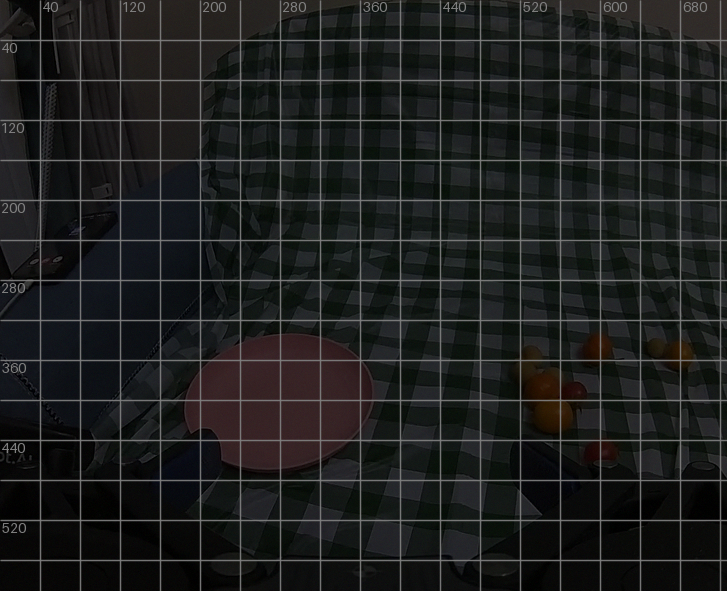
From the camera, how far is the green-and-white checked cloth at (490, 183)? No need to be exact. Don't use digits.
seventy-two centimetres
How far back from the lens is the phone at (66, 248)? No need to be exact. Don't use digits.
forty-three centimetres
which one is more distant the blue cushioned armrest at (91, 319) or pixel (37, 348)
the blue cushioned armrest at (91, 319)
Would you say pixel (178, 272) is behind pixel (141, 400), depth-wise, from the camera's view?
yes
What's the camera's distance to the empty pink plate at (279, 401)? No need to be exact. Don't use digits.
forty-six centimetres
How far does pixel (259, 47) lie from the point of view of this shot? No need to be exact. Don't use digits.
seventy-three centimetres
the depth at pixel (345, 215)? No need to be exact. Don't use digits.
seventy-five centimetres
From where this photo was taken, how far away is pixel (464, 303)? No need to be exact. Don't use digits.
sixty centimetres
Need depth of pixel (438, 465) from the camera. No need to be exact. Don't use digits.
thirty-nine centimetres
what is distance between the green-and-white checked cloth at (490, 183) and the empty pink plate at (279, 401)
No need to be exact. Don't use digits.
fifty-one centimetres
